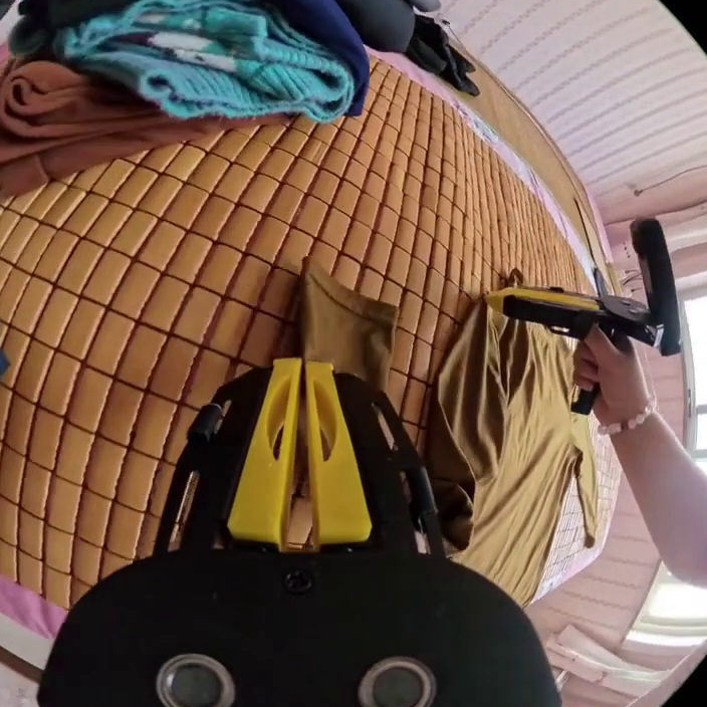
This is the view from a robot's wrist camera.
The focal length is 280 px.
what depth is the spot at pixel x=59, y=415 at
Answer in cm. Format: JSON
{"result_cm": 11.6}

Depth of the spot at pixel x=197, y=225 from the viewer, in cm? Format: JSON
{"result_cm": 18.6}

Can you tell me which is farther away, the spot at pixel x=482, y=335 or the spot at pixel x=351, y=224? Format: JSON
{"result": "spot at pixel x=482, y=335"}

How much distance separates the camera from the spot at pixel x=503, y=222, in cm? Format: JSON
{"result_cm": 45.4}

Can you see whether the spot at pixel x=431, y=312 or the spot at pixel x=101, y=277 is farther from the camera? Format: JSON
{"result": "spot at pixel x=431, y=312"}

